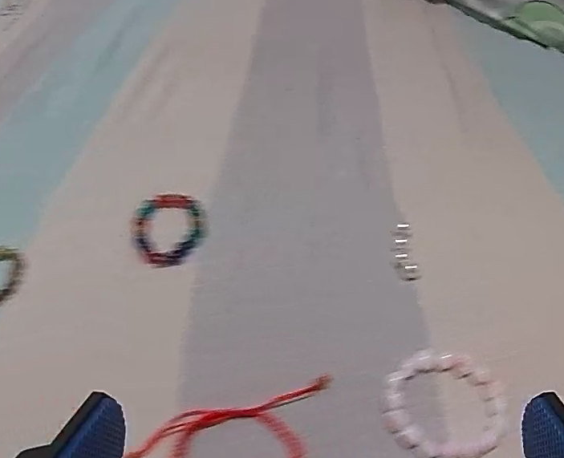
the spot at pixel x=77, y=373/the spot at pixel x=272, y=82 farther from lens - The spot at pixel x=272, y=82
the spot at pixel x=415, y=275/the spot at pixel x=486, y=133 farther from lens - The spot at pixel x=486, y=133
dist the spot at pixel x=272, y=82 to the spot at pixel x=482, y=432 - 42.4 centimetres
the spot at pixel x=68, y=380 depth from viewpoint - 28.0 centimetres
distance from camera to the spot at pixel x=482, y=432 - 24.4 centimetres
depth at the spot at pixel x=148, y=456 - 24.6 centimetres
